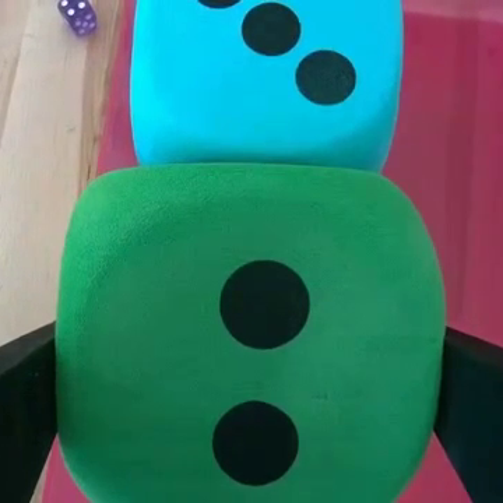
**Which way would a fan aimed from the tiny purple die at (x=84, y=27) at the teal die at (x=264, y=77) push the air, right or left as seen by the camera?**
right

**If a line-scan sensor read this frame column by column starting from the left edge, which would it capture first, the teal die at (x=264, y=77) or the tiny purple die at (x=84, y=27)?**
the tiny purple die

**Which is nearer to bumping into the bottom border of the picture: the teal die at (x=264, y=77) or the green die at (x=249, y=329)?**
the green die

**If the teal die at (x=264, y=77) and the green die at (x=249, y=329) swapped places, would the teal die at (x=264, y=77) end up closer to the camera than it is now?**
yes

